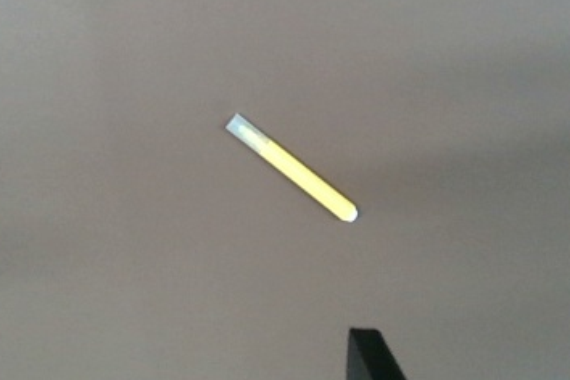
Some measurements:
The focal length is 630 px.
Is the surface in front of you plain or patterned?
Plain
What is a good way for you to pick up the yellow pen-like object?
Grip it gently across the middle of its barrel, with your fingers on its two long sides.
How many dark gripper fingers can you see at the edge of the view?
One
State whether the yellow pen at (292, 168) appears left or right of the gripper.
Confirmed: right.
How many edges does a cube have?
Twelve
